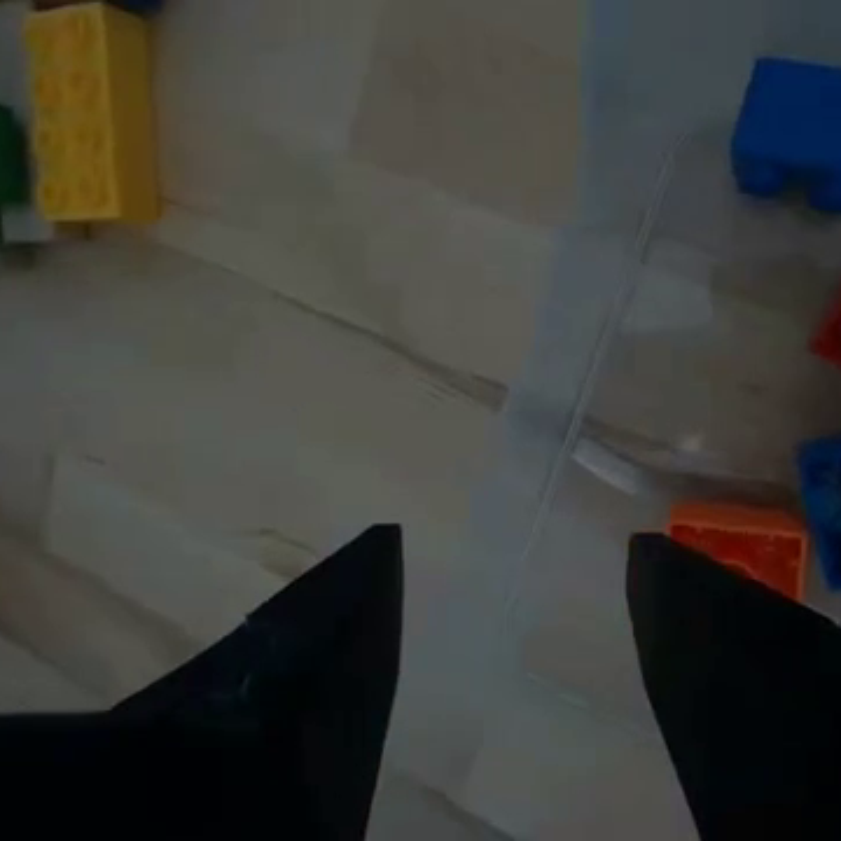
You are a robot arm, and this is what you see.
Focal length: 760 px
Which direction, left or right, would the small orange block located at (755,538) travel in this view if relocated farther from the gripper on the same side?
(A) right
(B) left
A
Copying the photo's arrangement of the yellow brick located at (85,38) and the small orange block located at (755,538) onto a shelf, which side would the small orange block located at (755,538) occupy, right or left?
(A) left
(B) right
B
Suppose the image were accidentally flipped left-to-right. On which side of centre would the yellow brick located at (85,38) then be, left or right?
(A) right
(B) left
A
